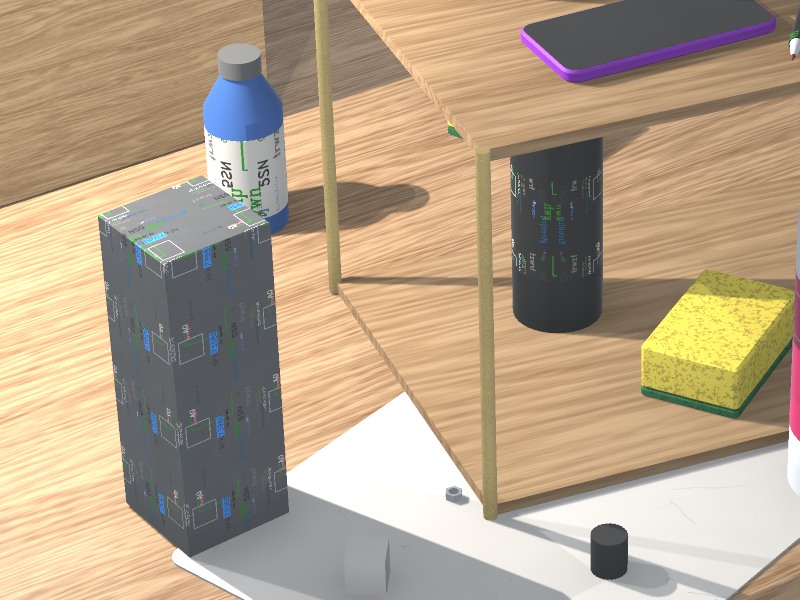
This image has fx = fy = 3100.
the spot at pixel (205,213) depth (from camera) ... 1.80 m.
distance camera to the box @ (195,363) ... 1.80 m.
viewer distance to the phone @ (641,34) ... 1.84 m.
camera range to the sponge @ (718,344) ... 1.95 m.
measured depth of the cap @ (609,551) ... 1.82 m.
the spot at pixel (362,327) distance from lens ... 2.07 m.
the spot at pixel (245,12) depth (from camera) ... 3.52 m.
